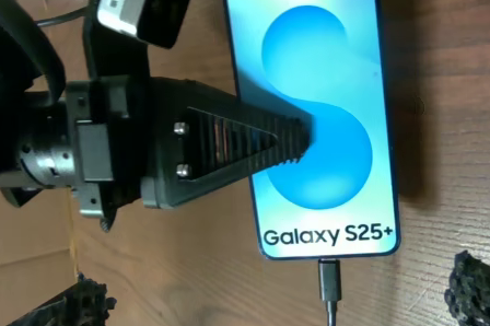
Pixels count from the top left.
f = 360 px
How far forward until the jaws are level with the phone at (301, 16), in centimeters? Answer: around 11.2cm
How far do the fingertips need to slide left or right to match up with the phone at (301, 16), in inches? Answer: 0.7in right
